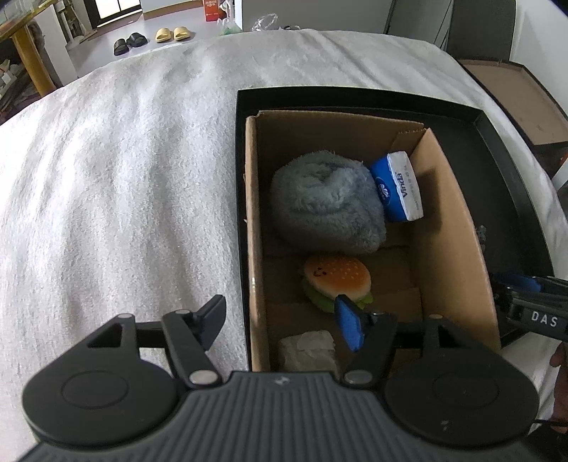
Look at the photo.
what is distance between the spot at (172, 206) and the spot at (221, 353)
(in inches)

From the spot at (172, 206) to the spot at (221, 353) it is 6.0 in.

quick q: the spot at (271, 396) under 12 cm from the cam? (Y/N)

Y.

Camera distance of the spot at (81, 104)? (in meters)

In this image, the depth of the spot at (81, 104) is roughly 0.358 m.

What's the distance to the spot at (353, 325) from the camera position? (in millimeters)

From the lens, the spot at (353, 325) is about 108 mm away.

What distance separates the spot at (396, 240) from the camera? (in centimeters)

Measured from the camera, the spot at (396, 240) is 23.4 cm away.

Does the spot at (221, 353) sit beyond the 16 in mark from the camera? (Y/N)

N.

